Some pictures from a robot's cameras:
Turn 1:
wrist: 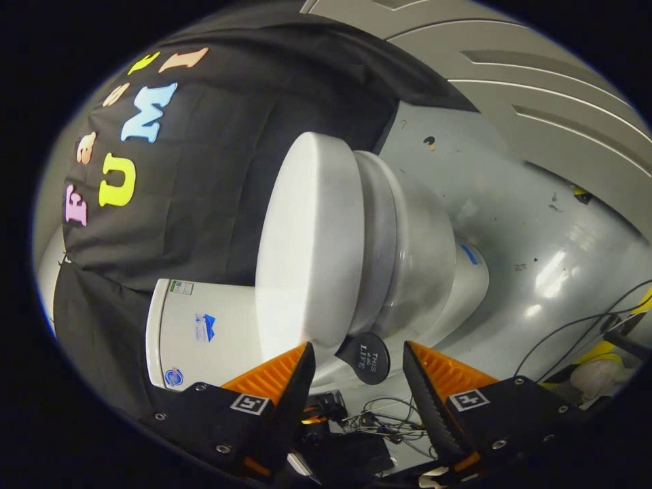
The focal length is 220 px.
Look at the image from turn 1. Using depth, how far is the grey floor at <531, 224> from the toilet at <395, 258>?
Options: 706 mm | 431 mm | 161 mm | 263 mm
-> 431 mm
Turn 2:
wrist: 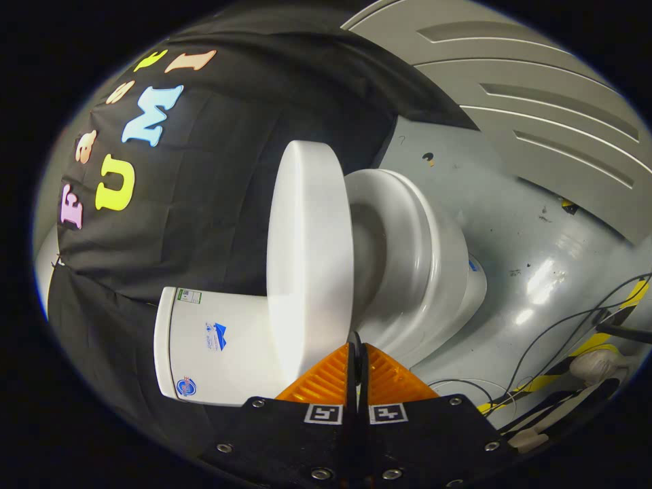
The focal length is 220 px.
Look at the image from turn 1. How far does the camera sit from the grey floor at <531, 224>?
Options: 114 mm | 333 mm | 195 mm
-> 333 mm
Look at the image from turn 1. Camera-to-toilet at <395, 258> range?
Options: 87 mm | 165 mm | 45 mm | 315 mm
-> 165 mm
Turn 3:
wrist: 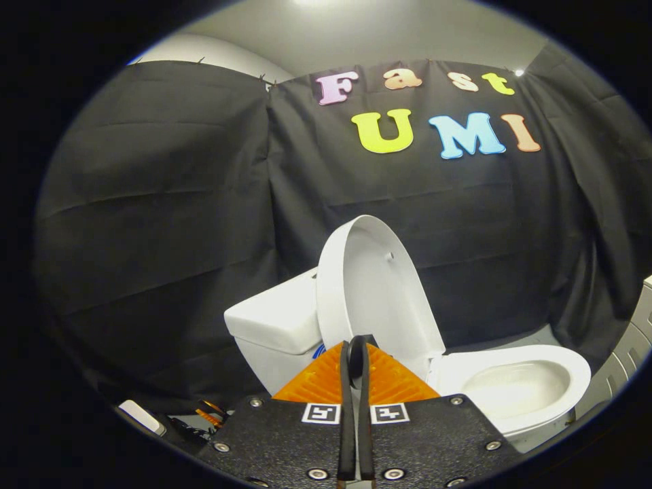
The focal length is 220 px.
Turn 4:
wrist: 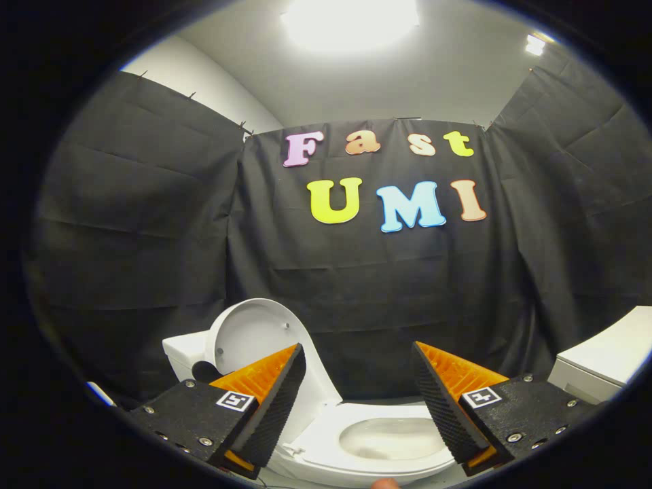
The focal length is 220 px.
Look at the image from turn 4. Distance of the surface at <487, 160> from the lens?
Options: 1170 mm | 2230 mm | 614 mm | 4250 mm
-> 1170 mm
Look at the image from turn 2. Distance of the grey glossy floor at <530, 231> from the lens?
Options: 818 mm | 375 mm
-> 375 mm
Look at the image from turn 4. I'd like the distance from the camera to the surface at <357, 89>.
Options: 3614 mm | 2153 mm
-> 2153 mm
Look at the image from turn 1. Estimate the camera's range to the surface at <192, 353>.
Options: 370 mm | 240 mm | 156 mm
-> 370 mm
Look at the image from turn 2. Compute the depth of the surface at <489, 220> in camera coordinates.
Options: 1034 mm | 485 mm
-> 485 mm
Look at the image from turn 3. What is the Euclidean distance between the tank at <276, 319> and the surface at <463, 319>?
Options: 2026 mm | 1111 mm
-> 1111 mm
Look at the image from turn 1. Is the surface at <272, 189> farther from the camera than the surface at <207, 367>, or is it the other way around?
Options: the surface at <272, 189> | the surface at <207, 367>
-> the surface at <272, 189>
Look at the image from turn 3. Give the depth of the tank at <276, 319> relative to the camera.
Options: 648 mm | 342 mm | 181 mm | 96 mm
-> 181 mm
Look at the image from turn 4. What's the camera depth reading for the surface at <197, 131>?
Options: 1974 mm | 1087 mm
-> 1087 mm
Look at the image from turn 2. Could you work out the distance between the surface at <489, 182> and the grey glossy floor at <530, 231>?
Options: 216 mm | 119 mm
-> 216 mm
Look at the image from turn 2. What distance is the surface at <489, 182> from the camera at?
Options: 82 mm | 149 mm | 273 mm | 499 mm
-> 499 mm
